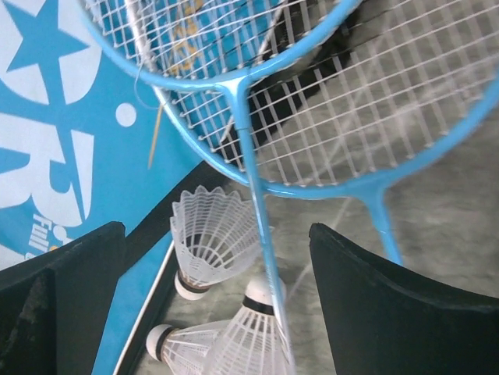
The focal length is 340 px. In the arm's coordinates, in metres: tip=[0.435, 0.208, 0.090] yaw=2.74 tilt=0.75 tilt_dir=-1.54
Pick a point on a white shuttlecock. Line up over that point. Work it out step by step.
White shuttlecock: at (177, 347)
Spot straight below the gripper: (250, 202)
Error right in the image ≈ -0.053 m
Error up in the image ≈ -0.111 m
Image right, in the arm's axes = (cos(yaw), sin(yaw)) = (cos(2.74), sin(2.74)) = (-0.920, 0.391)
Image up, in the arm's axes = (-sin(yaw), cos(yaw)) = (-0.391, -0.920)
Move = error right · image right + error up · image up = -0.053 · (-0.920, 0.391) + (-0.111) · (-0.391, -0.920) = (0.092, 0.081) m
Target = tip + move = (0.435, 0.208) + (0.092, 0.081) = (0.527, 0.289) m
Length of the move = √(0.092² + 0.081²) = 0.123 m
Lined up already (within 0.02 m)? 0.123 ≥ 0.02, so no
